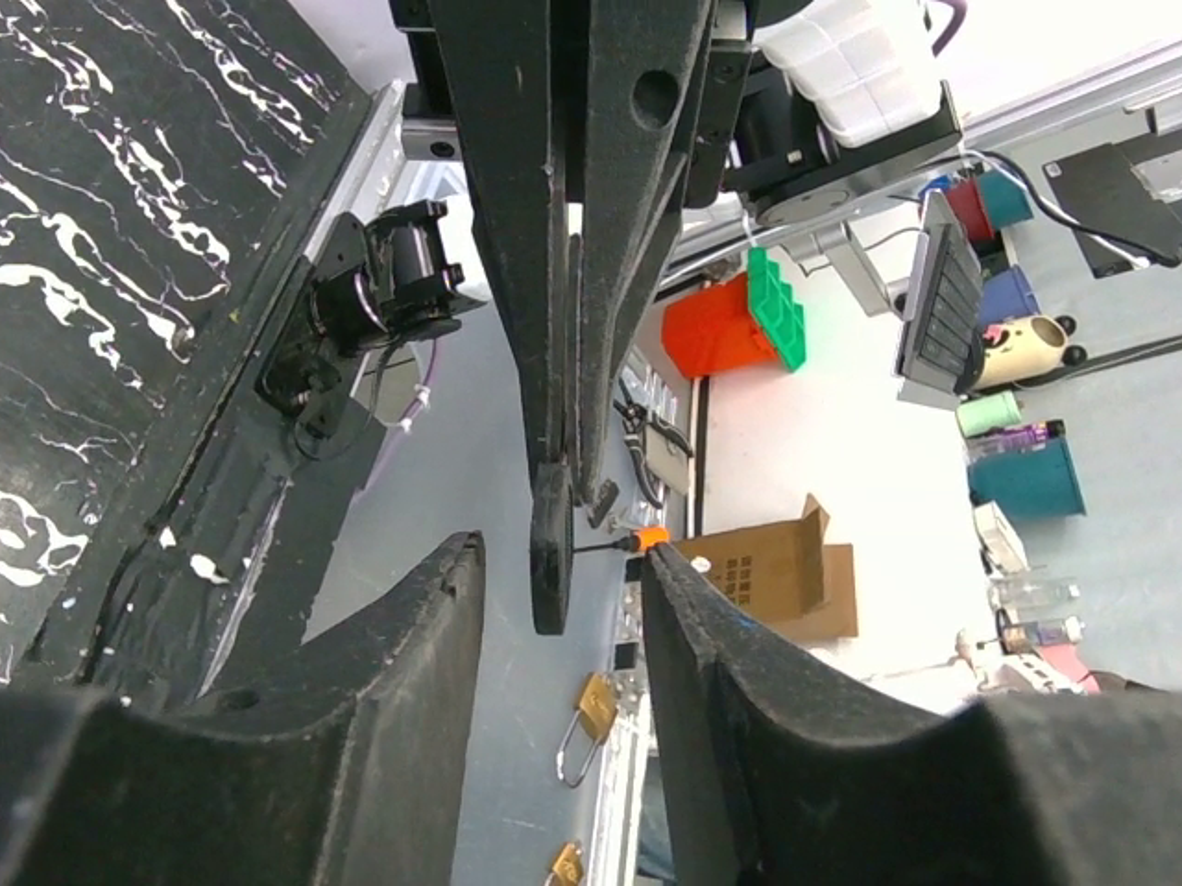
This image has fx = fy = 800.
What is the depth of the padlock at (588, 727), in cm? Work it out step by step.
Actual span ≈ 11.3 cm
Endpoints: (564, 784), (608, 682)
Span in pixels = √((608 - 564)² + (784 - 682)²) = 111 px
Depth = focal length × actual span / span in pixels = 800 × 11.3 / 111 = 81.4 cm
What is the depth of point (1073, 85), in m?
0.677
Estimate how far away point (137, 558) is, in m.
0.469
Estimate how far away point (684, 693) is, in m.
0.086
